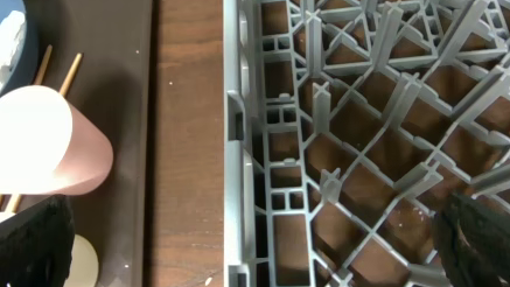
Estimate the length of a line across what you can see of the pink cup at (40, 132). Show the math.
Actual size ≈ 7.5 cm
Endpoints: (40, 86), (40, 194)
Size in the image = 194 − 86 = 108 px
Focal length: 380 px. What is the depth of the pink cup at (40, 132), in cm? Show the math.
Depth = focal length × actual size ÷ size in the image = 380 × 7.5 ÷ 108 = 26.4 cm
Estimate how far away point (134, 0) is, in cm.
39.8
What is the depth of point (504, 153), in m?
0.268
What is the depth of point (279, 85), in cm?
32.7
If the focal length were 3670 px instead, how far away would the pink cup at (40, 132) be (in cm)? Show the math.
Depth = focal length × actual size ÷ size in the image = 3670 × 7.5 ÷ 108 = 254.9 cm
